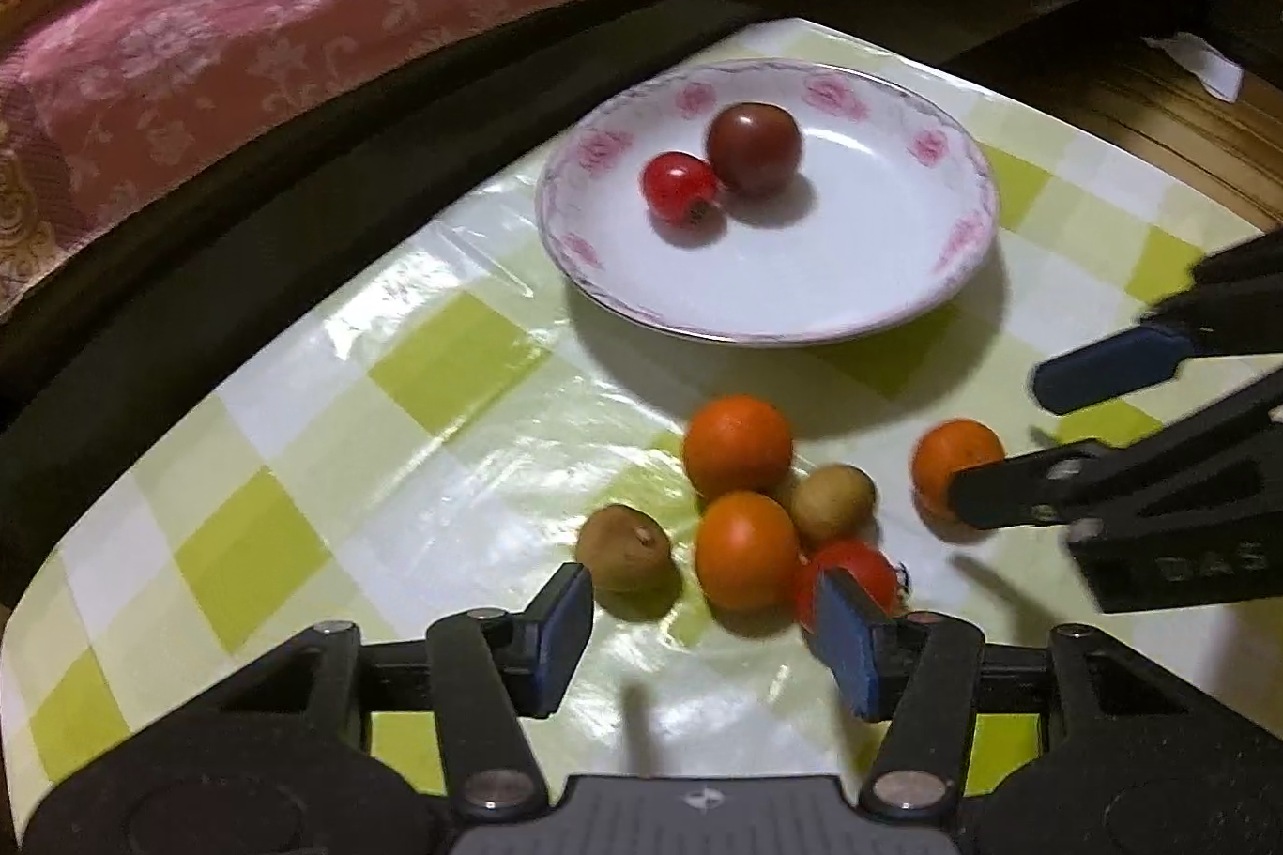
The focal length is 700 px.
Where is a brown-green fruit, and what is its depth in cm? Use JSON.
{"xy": [621, 544], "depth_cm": 18.9}
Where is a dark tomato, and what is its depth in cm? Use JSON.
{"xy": [752, 137], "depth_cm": 26.5}
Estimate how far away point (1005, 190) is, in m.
0.293
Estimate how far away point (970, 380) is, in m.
0.238
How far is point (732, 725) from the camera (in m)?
0.178
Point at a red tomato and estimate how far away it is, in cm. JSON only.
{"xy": [679, 184], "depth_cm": 26.6}
